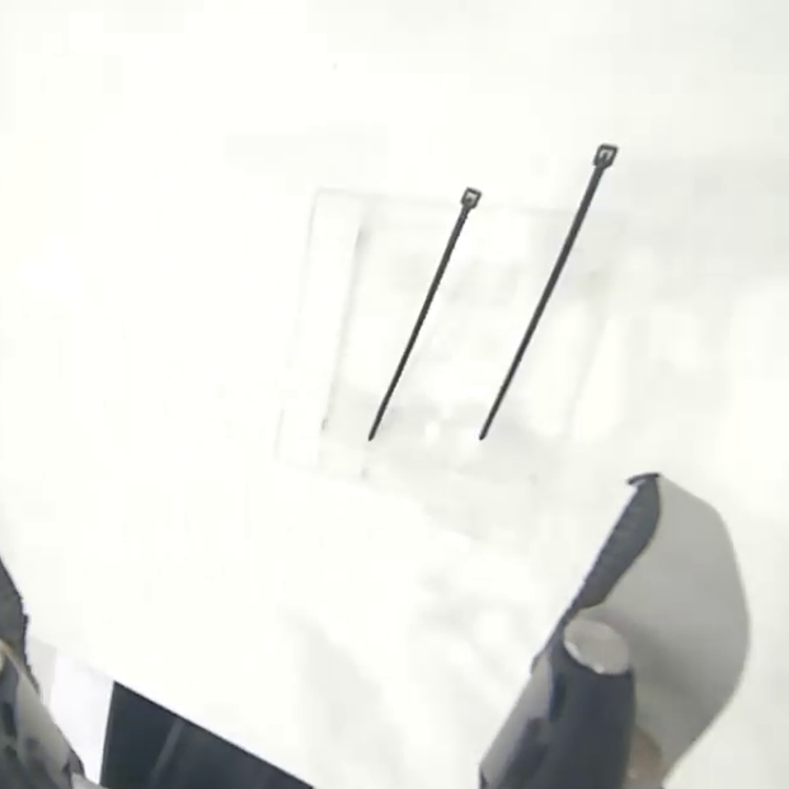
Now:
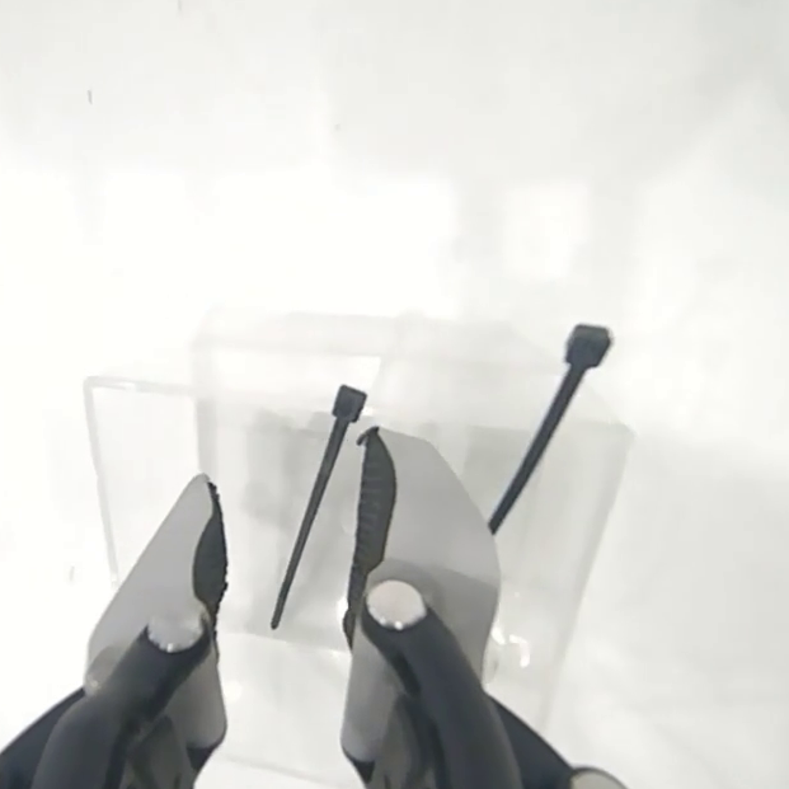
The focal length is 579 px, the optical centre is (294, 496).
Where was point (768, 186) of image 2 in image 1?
[733, 132]
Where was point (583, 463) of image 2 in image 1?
[610, 313]
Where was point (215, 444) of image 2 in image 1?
[362, 293]
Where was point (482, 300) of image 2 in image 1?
[555, 198]
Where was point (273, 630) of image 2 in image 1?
[369, 438]
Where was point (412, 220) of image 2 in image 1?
[519, 146]
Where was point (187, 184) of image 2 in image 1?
[385, 119]
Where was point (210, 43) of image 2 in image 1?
[418, 39]
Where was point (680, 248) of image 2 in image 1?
[680, 168]
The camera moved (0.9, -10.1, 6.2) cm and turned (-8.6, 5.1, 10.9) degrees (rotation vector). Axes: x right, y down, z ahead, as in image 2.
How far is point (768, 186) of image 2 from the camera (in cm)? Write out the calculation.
Match in image 1: (733, 132)
Lens distortion: small
Without the rotation = (733, 132) rotated by (8.6, -5.1, -10.9) degrees = (617, -56)
Parallax in y = -56 - 186 = -242 px
Pixels from centre = -56 - 496 = -552 px
Depth = (focal length · move down - pixels from centre · move ahead) / parallax = (579 · (-10.1) - (-552) · 6.2) / (-242) = (-5847.9 - (-3422.4)) / (-242) = -2425.5 / (-242) = 10.0 cm
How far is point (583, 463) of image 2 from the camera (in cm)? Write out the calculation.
Match in image 1: (610, 313)
Lens distortion: small
Without the rotation = (610, 313) rotated by (8.6, -5.1, -10.9) degrees = (516, 168)
Parallax in y = 168 - 463 = -295 px
Pixels from centre = 168 - 496 = -328 px
Depth = (focal length · move down - pixels from centre · move ahead) / parallax = (579 · (-10.1) - (-328) · 6.2) / (-295) = (-5847.9 - (-2033.6)) / (-295) = -3814.3 / (-295) = 12.9 cm
